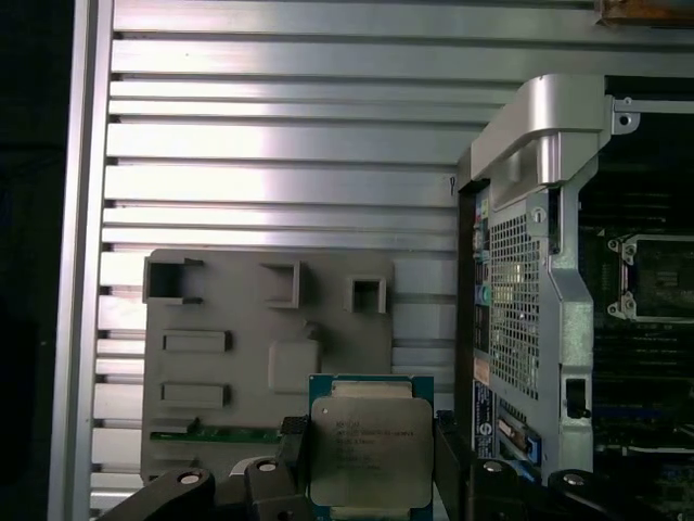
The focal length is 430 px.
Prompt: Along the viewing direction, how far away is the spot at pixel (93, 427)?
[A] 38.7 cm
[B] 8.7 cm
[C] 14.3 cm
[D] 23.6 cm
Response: A

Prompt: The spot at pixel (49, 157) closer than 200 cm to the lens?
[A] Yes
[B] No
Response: A

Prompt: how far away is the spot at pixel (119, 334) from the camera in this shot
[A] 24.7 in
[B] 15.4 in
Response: B

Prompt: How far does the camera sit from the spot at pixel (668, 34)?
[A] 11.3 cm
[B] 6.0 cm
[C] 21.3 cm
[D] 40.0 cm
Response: D

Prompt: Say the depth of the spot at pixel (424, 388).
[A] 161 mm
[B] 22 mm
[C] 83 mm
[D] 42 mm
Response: A

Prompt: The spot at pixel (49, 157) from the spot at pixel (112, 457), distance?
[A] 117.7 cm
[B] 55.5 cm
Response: A

